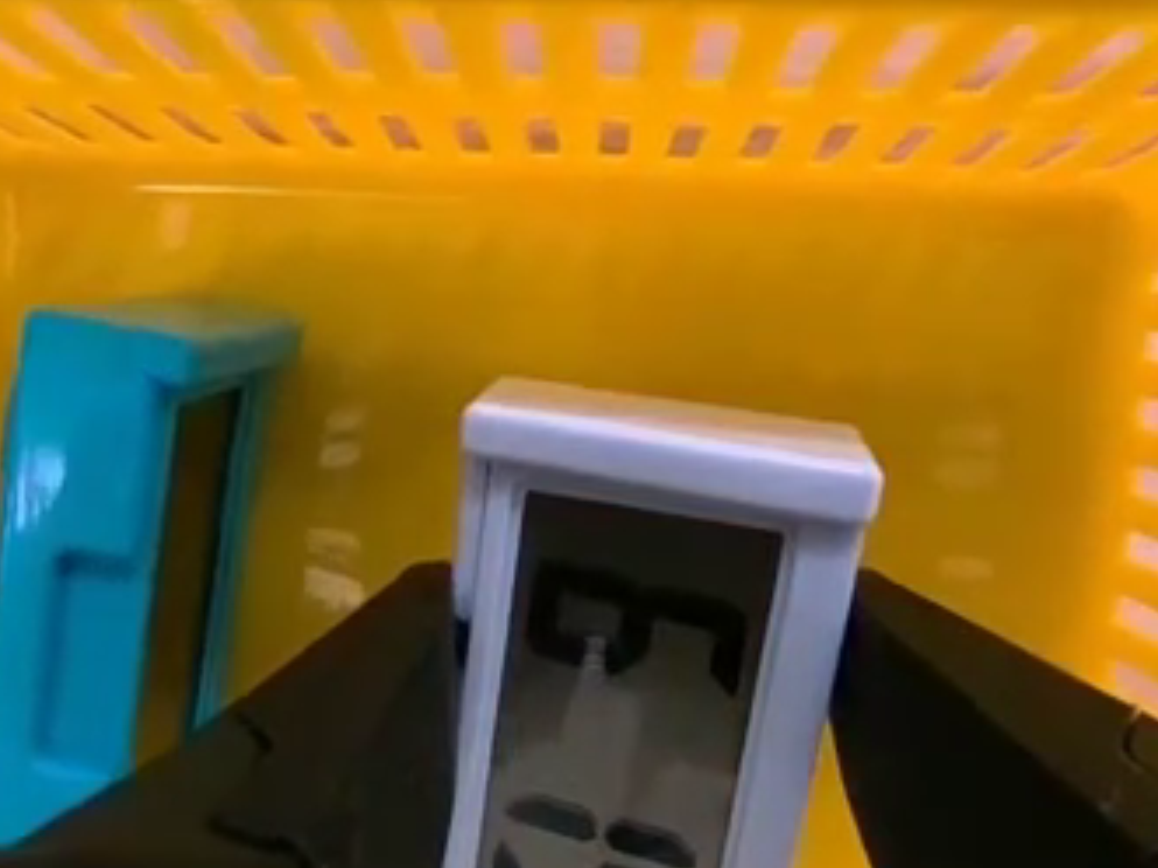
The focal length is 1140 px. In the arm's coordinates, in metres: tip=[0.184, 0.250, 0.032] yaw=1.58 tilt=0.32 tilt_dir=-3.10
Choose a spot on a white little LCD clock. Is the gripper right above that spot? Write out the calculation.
White little LCD clock: pixel (652, 722)
Spot straight below the gripper: (641, 638)
Error right in the picture ≈ 0.000 m
Error up in the picture ≈ -0.005 m
Picture right, in the arm's axes = (cos(yaw), sin(yaw)) = (cos(1.58), sin(1.58)) = (-0.009, 1.000)
Picture up, in the arm's axes = (-sin(yaw), cos(yaw)) = (-1.000, -0.009)
Move = error right * picture right + error up * picture up = 0.000 * (-0.009, 1.000) + (-0.005) * (-1.000, -0.009) = (0.005, 0.000) m
Goal = tip + move = (0.184, 0.250) + (0.005, 0.000) = (0.189, 0.250) m
Length of the move = sqrt(0.005^2 + 0.000^2) = 0.005 m
Lined up (within 0.02 m)? 0.005 < 0.02, so yes
